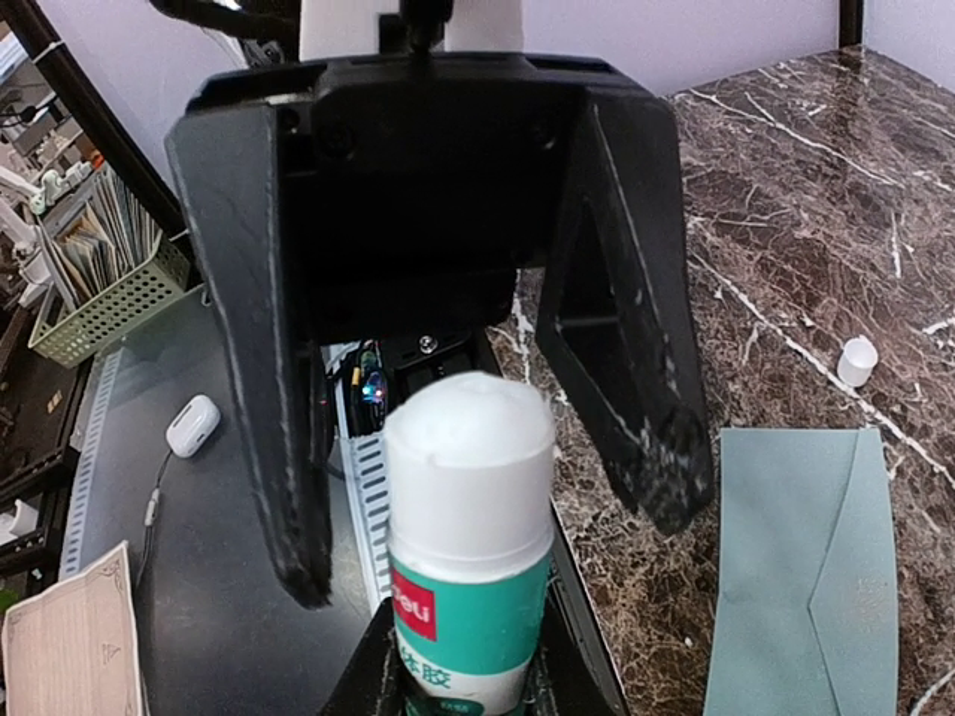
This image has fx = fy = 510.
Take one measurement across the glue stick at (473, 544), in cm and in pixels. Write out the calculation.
True size ~ 2.1 cm
Edge pixels: (388, 544), (551, 544)
Size in pixels = 551 - 388 = 163 px
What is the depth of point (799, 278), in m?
0.33
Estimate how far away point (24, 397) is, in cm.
66.5
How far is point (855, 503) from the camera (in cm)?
22.6
